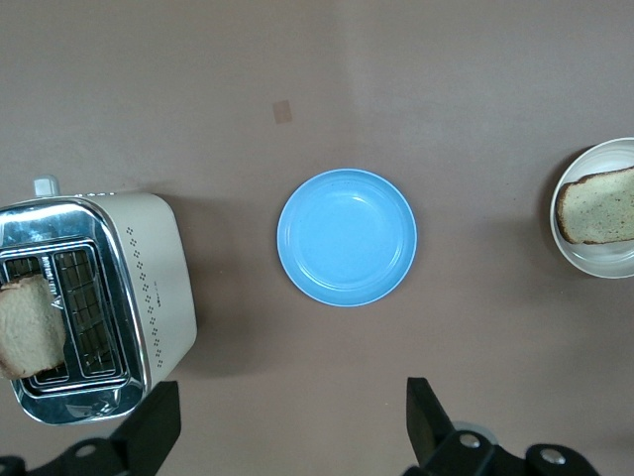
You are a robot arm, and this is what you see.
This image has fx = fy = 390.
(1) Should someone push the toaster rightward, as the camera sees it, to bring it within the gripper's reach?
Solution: yes
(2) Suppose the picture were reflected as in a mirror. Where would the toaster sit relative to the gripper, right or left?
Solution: right
